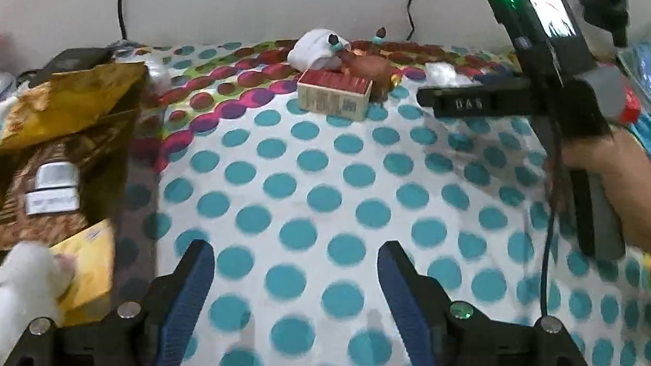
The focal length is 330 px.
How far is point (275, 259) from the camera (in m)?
0.200
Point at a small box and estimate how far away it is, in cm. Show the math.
Location: (333, 94)
Endpoints: (298, 86), (368, 101)
Apparent size = sqrt((368 - 298)**2 + (101 - 86)**2) = 72 px
Physical size ~ 6.4 cm
Depth = focal length * physical size / apparent size = 330 * 6.4 / 72 = 29.3 cm
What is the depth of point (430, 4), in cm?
36.6
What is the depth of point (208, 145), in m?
0.276
